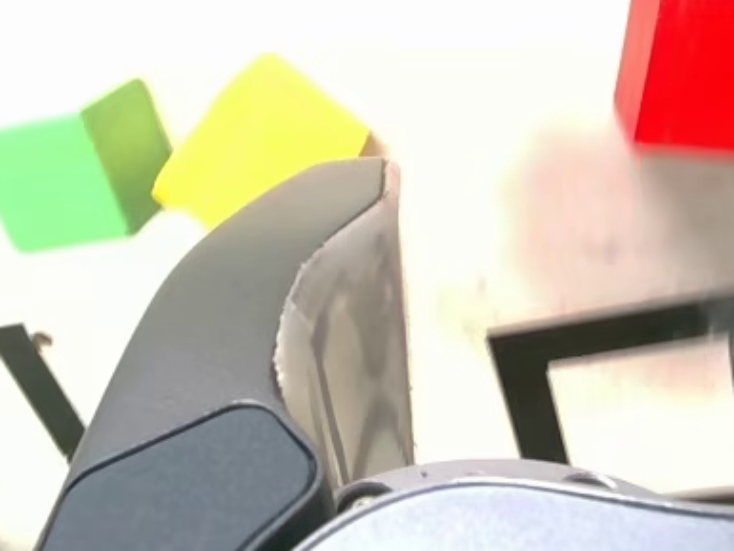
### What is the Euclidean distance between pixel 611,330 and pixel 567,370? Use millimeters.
22 mm

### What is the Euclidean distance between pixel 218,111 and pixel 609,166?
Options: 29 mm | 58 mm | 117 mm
117 mm

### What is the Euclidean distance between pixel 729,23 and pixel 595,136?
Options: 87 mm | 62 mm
62 mm

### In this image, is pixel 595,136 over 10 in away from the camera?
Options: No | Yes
No

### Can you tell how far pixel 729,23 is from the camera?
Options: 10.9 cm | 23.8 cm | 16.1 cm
16.1 cm

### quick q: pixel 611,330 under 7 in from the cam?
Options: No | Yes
No

